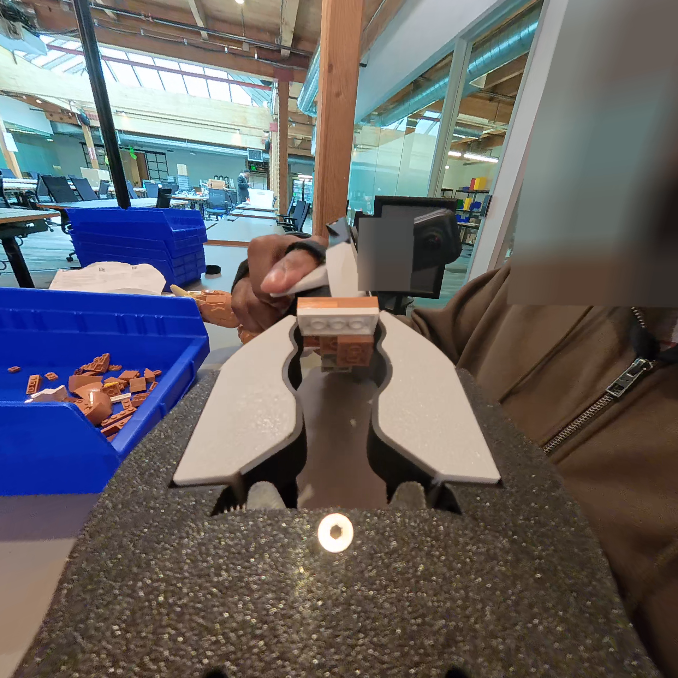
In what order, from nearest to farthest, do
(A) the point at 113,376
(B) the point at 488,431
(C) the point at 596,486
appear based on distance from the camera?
(B) the point at 488,431, (C) the point at 596,486, (A) the point at 113,376

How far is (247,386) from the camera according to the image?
0.086 meters

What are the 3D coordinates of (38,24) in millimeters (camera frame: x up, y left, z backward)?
(4330, 4130, -3912)

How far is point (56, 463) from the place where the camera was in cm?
20.6

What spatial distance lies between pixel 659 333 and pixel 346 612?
0.969 ft

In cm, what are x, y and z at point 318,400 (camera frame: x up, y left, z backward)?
(-7.9, 2.6, -36.5)

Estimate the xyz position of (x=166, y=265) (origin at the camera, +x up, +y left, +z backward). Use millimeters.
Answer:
(220, 515, -850)

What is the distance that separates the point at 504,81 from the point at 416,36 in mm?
1670

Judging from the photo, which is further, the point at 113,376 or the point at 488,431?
the point at 113,376

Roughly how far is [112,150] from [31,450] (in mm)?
1522

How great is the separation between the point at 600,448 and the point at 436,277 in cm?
79.6

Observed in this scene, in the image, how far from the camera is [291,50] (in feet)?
14.468

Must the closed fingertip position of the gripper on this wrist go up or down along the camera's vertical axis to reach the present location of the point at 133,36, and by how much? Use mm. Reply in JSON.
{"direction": "up", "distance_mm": 4504}

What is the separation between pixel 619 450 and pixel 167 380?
0.388 m

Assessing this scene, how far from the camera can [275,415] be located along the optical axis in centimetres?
7.7

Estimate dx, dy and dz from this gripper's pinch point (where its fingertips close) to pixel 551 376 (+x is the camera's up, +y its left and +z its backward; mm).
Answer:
(-44, -194, -115)

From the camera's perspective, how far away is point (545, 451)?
0.783 feet

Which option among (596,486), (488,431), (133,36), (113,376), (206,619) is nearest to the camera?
(206,619)

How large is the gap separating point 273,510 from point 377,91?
5.460 metres

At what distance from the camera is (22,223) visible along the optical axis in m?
2.204

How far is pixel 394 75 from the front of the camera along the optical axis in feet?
11.774

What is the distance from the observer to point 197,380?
0.380 m

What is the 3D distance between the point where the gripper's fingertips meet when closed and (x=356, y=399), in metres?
0.246

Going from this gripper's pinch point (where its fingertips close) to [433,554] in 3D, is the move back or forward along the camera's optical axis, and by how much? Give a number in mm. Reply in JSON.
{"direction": "back", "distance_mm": 97}

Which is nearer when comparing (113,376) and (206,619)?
(206,619)

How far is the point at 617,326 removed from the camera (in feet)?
0.760
